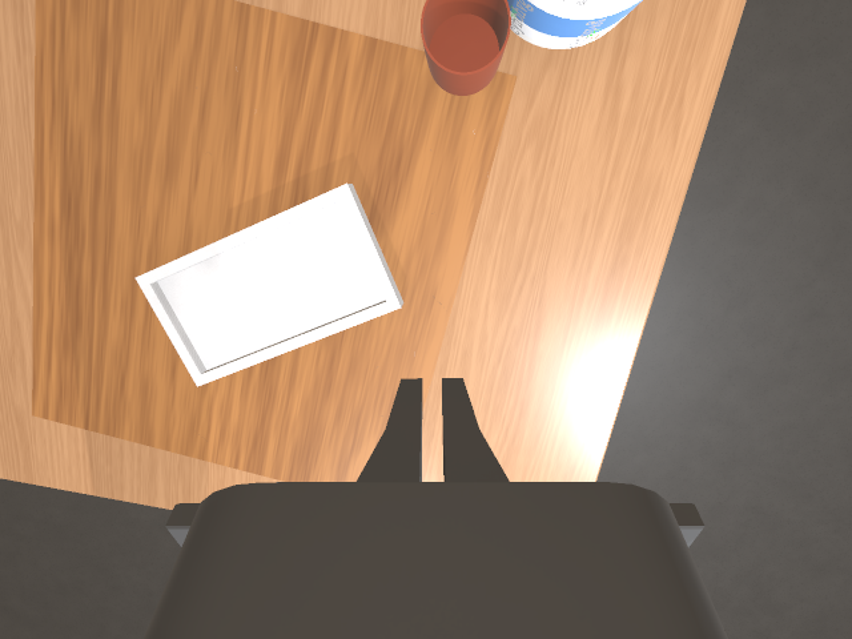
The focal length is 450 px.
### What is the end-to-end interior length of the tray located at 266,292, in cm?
15 centimeters.

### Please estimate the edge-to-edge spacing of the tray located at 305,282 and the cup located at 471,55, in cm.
8 centimeters.

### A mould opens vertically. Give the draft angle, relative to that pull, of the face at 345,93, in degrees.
90°.

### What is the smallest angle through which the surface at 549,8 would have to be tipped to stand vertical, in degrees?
2°.

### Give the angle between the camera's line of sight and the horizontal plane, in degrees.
74°.

